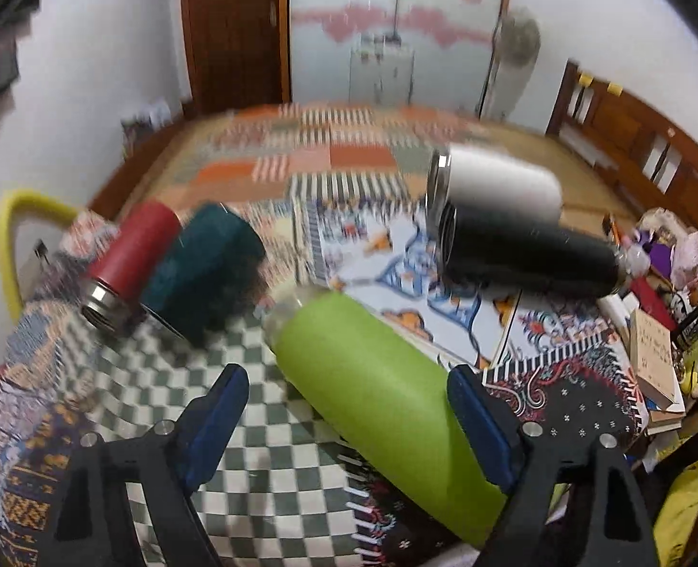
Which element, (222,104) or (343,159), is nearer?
(343,159)

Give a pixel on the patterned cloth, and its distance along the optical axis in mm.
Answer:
(252, 460), 144 mm

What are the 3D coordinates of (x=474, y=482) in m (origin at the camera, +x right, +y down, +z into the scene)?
(0.050, 0.079, 0.090)

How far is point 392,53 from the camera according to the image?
1.24 m

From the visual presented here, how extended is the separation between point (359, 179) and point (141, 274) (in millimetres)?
580

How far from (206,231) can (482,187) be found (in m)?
0.23

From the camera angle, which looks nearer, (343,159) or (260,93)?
(343,159)

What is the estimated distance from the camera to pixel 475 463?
0.307ft

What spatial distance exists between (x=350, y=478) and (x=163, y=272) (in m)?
0.17

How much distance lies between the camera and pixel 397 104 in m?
1.48

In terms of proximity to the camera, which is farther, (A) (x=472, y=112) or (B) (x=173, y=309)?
(A) (x=472, y=112)

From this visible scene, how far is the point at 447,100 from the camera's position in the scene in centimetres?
177.4

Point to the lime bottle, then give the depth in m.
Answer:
(386, 407), 0.116 m

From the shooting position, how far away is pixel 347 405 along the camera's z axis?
4.90 inches

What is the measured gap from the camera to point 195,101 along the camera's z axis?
203.9cm

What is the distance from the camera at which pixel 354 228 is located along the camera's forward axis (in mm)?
286

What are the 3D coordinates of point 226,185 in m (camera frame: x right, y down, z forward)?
(-0.306, -0.246, 0.666)

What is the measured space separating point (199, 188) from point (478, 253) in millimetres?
702

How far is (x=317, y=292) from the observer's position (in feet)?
0.52
